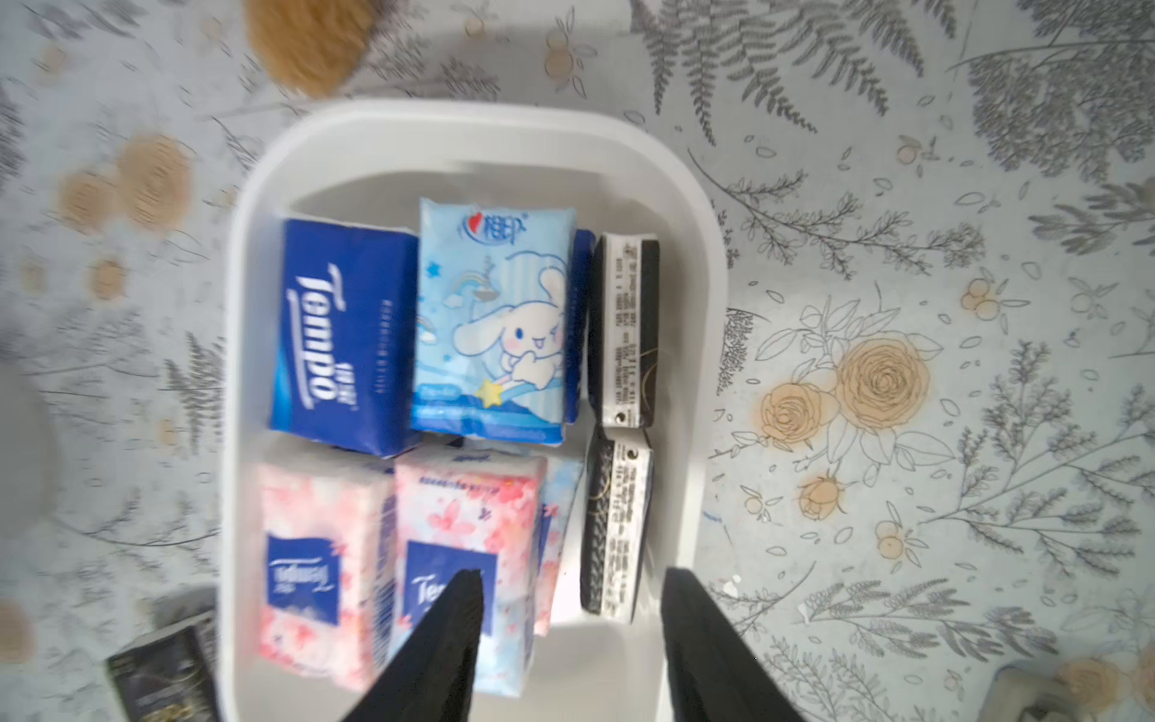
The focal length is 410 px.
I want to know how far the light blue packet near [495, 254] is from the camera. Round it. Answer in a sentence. It's 13 centimetres away.
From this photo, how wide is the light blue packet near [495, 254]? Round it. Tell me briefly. Roughly 5 centimetres.
